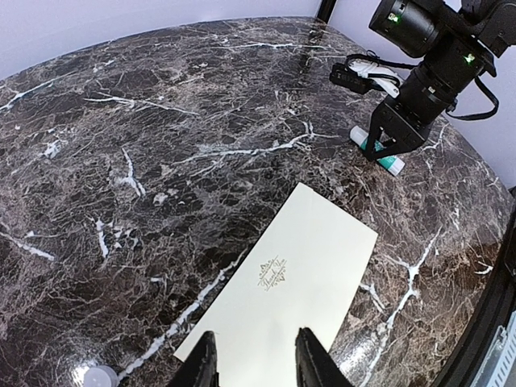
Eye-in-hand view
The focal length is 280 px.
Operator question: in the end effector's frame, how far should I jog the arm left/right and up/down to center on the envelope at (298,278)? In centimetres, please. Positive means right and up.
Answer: 4.1, -8.3
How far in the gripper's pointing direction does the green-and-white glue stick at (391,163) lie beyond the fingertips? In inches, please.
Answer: 10.9
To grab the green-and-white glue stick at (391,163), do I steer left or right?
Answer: right
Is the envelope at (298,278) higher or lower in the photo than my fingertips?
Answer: higher
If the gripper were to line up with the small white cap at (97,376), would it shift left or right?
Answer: left
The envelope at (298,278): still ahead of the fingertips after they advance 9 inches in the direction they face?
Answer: no
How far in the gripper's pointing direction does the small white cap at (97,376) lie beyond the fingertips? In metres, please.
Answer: 0.019
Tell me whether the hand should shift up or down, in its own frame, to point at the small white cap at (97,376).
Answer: down
